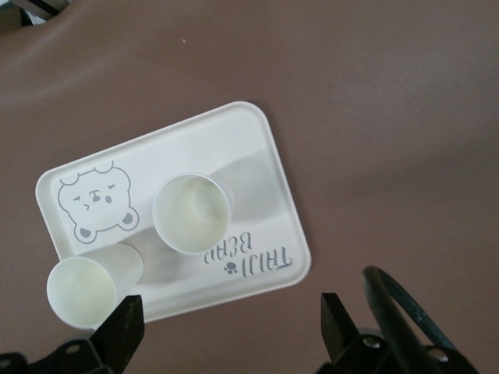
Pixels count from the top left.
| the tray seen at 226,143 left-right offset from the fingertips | Left 1.6 cm |
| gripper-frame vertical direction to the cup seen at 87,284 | Down |
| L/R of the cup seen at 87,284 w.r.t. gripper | Left |
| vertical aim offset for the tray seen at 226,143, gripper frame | Up 8.9 cm |
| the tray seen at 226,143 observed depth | 35.4 cm |
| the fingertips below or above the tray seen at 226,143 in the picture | Below |
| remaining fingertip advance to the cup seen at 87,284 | 17.4 cm |
